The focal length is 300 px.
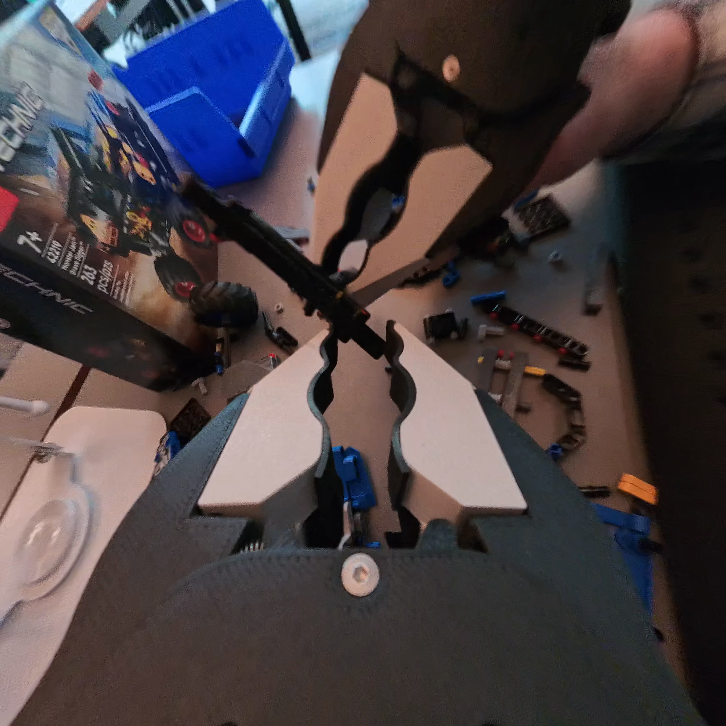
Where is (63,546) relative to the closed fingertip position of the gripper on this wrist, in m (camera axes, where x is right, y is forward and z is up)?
(-0.239, 0.092, -0.162)

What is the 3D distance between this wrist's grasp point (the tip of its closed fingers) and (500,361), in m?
0.102

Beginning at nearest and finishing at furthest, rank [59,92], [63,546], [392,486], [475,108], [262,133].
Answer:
[392,486] < [475,108] < [59,92] < [63,546] < [262,133]

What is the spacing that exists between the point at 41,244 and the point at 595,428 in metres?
0.332

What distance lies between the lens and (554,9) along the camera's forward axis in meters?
0.095

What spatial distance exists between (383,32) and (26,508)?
1.466 ft

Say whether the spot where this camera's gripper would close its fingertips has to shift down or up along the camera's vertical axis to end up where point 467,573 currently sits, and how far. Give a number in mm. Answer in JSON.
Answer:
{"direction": "down", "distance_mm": 50}

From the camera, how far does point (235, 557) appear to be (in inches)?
2.01

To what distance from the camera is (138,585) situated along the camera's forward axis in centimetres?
5.1

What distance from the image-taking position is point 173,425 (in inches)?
10.68

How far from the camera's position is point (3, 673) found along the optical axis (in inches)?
8.79

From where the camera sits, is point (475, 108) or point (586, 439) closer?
point (475, 108)

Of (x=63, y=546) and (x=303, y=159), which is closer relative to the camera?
(x=63, y=546)

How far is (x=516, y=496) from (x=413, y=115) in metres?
0.155

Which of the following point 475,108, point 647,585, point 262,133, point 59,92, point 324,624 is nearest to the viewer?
point 324,624

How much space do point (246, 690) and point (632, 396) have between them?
0.708 feet

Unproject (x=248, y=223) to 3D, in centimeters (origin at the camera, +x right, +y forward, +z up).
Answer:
(-4.3, 11.5, 5.3)

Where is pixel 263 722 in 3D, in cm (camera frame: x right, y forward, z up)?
(-1.2, 3.6, -4.3)

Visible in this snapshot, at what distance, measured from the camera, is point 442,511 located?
0.212 feet

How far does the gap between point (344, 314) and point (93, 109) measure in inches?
11.89

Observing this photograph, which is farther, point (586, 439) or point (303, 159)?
point (303, 159)

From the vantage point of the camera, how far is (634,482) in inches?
5.95

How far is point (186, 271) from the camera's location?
28.9 centimetres

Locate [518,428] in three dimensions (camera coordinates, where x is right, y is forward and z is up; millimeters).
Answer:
(41, 81, -17)

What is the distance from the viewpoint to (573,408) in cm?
17.3

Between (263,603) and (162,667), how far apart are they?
13mm

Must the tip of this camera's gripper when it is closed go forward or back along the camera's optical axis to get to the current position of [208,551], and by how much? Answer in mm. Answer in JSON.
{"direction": "back", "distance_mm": 96}
